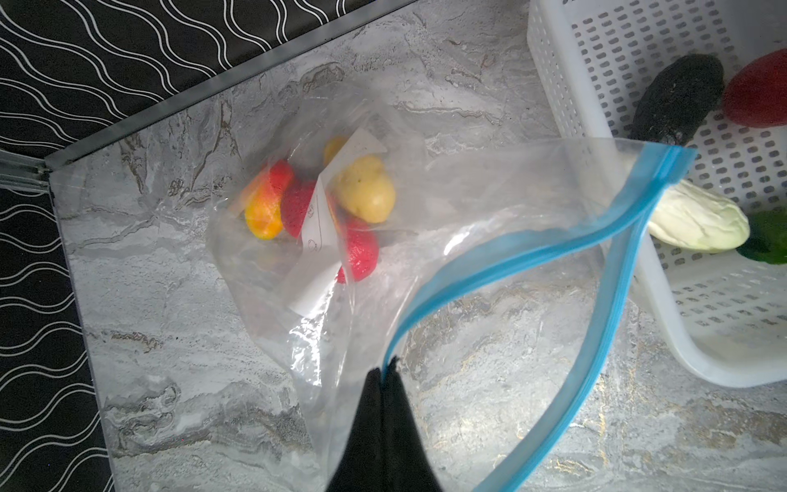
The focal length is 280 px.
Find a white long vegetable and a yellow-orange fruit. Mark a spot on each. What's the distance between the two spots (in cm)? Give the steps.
White long vegetable: at (698, 221), depth ≈ 22.4 cm
Yellow-orange fruit: at (264, 213), depth ≈ 28.8 cm
Difference in the image plane ≈ 38.3 cm
Depth difference = 28.8 - 22.4 = 6.4 cm
Straight-line distance = √(difference in the image plane² + depth difference²) = √(38.3² + 6.4²) = 38.8 cm
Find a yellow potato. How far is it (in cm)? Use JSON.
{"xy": [366, 189], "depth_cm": 29.3}
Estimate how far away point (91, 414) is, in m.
0.379
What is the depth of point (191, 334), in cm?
33.0
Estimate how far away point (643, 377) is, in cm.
27.1
